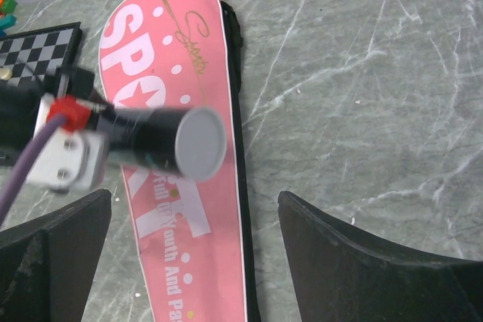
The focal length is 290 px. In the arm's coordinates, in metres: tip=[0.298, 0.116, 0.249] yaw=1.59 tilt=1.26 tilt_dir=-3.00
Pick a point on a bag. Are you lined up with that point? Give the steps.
Bag: at (172, 40)
Where the gripper would land if lowered vertically: (269, 240)
Offset right in the image ~ -0.126 m
Offset up in the image ~ 0.318 m
Image right, in the arm's axes = (cos(yaw), sin(yaw)) = (cos(1.59), sin(1.59)) = (-0.019, 1.000)
Image up, in the arm's axes = (-sin(yaw), cos(yaw)) = (-1.000, -0.019)
Move = offset right * image right + offset up * image up = -0.126 * (-0.019, 1.000) + 0.318 * (-1.000, -0.019) = (-0.316, -0.132) m
New position = tip + move = (0.298, 0.116) + (-0.316, -0.132) = (-0.018, -0.016) m
Distance to move = sqrt((-0.316)**2 + (-0.132)**2) = 0.342 m
Lined up (within 0.02 m)? 0.342 >= 0.02, so no
